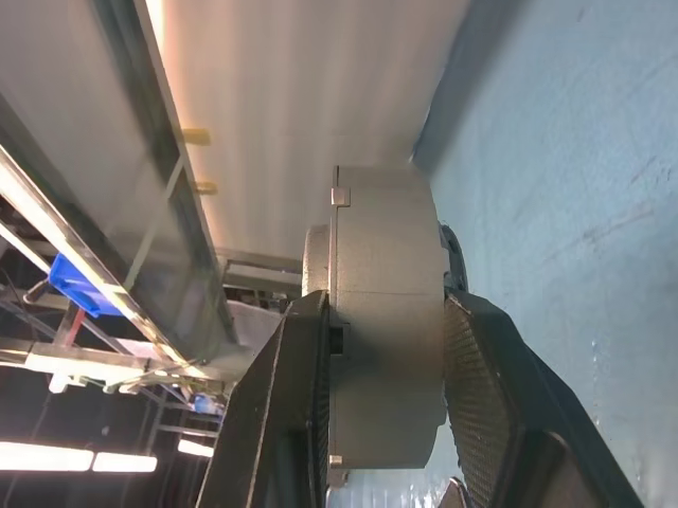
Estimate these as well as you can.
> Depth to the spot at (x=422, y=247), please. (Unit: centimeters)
9.5 cm.
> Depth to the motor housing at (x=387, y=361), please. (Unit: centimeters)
8.9 cm.
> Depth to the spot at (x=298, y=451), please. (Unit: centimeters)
6.1 cm.
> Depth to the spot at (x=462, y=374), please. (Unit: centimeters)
7.7 cm.
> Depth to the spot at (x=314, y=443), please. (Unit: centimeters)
6.2 cm.
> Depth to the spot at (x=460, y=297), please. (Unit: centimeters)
8.5 cm.
